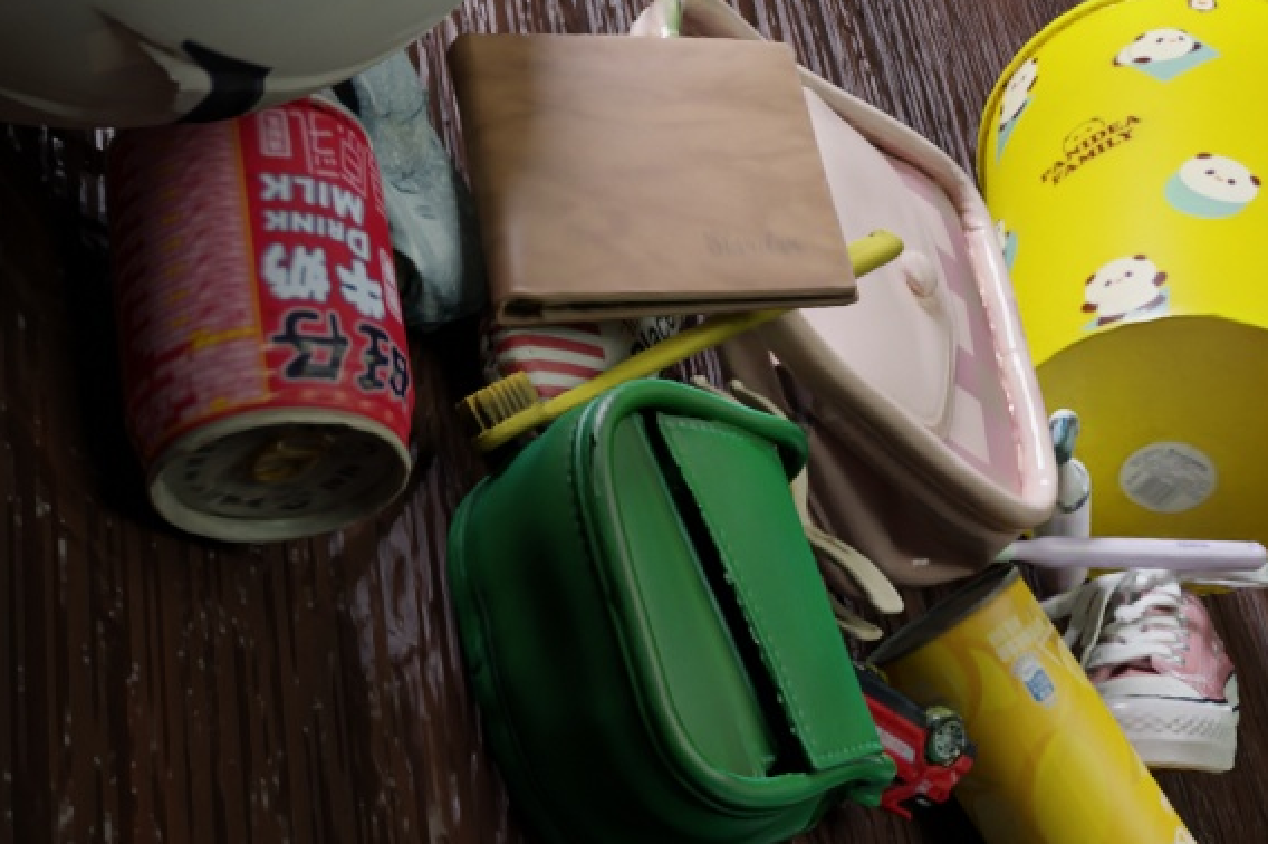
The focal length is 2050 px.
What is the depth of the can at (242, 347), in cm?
48.9
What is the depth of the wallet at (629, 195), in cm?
62.9
